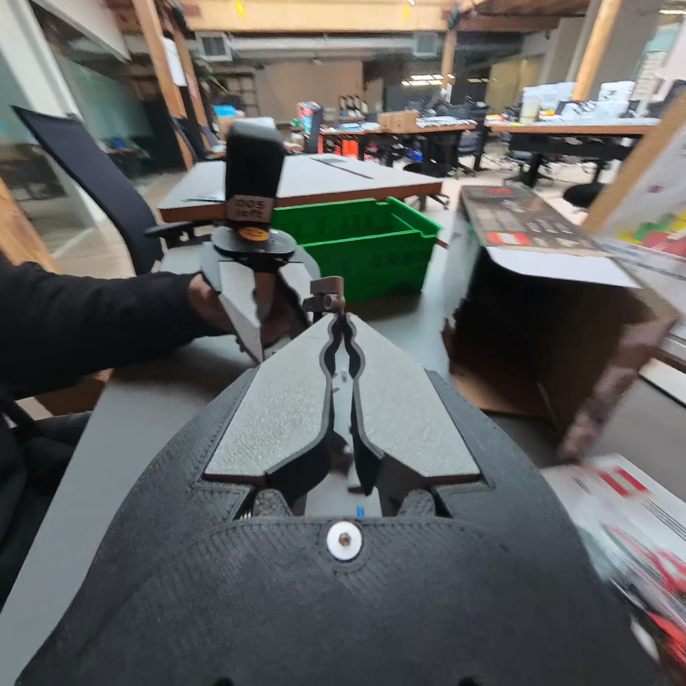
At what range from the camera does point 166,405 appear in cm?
30.3

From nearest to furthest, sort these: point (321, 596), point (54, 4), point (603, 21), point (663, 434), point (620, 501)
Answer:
point (321, 596) < point (620, 501) < point (663, 434) < point (54, 4) < point (603, 21)

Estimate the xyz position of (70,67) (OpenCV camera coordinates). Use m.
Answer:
(-3.746, -3.790, 3.957)

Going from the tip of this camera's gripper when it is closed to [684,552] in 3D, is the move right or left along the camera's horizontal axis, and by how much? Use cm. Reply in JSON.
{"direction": "right", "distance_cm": 19.1}

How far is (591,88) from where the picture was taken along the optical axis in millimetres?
4922

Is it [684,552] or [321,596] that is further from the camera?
[684,552]

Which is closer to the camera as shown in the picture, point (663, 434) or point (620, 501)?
point (620, 501)

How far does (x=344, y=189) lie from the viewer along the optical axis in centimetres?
78.1

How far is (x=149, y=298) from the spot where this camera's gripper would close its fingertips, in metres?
0.273

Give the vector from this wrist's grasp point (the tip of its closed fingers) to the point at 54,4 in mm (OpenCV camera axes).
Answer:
(-3601, -4202, 3435)

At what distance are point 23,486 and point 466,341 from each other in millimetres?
486

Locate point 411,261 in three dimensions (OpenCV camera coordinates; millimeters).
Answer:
(101, -120, 423)

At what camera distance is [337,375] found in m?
0.326

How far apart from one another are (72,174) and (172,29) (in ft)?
21.772

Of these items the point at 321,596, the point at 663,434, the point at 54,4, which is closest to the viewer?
the point at 321,596

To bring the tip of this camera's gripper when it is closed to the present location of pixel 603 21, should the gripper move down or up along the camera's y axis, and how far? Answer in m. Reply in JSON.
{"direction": "up", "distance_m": 4.917}

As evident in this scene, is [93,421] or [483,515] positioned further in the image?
[93,421]

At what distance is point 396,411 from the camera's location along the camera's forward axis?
0.264 ft

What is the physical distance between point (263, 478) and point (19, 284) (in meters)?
0.383

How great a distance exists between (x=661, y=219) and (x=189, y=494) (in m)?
0.395

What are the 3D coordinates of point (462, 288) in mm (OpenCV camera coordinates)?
(122, -56, 294)

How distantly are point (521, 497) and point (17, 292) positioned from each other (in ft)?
1.393

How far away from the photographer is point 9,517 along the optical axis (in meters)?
0.247

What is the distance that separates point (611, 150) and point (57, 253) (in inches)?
174.70

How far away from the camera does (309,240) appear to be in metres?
0.562

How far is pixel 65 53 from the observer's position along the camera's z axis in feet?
12.906

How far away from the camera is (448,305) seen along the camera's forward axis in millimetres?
389
